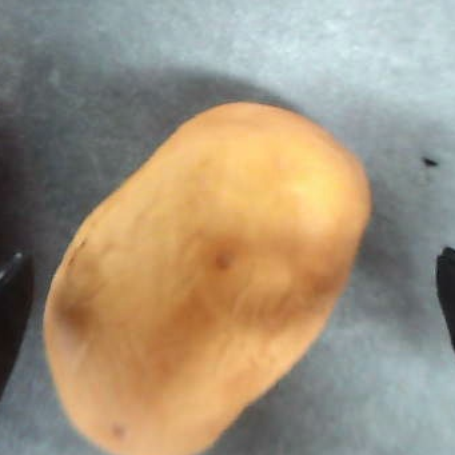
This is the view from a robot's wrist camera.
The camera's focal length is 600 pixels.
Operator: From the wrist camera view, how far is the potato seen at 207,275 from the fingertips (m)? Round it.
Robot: The gap between the jaw tips and the potato seen at 207,275 is about 0.01 m.
